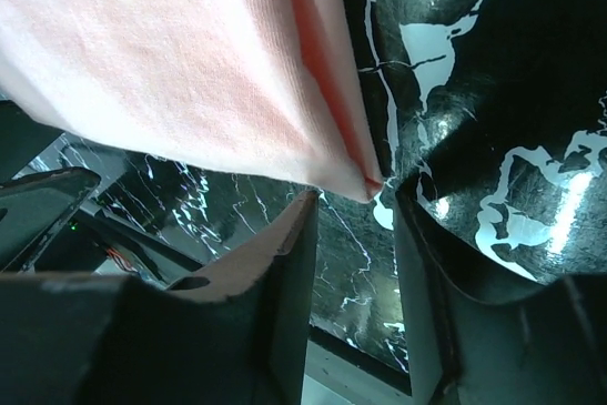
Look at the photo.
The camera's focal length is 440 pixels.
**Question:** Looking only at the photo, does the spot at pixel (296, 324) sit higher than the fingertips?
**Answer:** No

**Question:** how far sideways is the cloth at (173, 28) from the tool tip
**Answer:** Left by 5.0 cm

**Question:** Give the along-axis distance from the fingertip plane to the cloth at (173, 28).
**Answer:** 2.0 cm

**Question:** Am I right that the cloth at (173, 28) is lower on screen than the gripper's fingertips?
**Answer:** No

